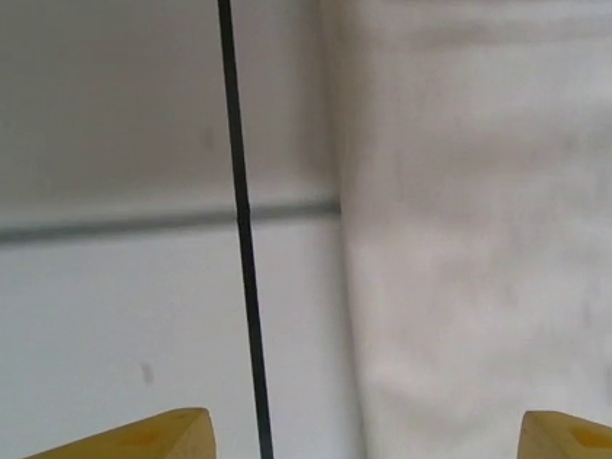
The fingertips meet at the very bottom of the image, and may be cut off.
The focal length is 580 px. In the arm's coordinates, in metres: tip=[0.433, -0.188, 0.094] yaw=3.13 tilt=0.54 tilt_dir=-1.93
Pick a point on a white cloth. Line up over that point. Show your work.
White cloth: pixel (582, 159)
Where the gripper would land: (308, 351)
Offset right in the image ≈ 0.092 m
Offset up in the image ≈ 0.062 m
Image right, in the arm's axes = (cos(yaw), sin(yaw)) = (cos(3.13), sin(3.13)) = (-1.000, 0.012)
Image up, in the arm's axes = (-sin(yaw), cos(yaw)) = (-0.012, -1.000)
Move = offset right * image right + offset up * image up = 0.092 * (-1.000, 0.012) + 0.062 * (-0.012, -1.000) = (-0.093, -0.061) m
Goal = tip + move = (0.433, -0.188) + (-0.093, -0.061) = (0.340, -0.249) m
Distance to move = sqrt((-0.093)^2 + (-0.061)^2) = 0.111 m
Lined up before moving (within 0.02 m)? 0.111 >= 0.02, so no
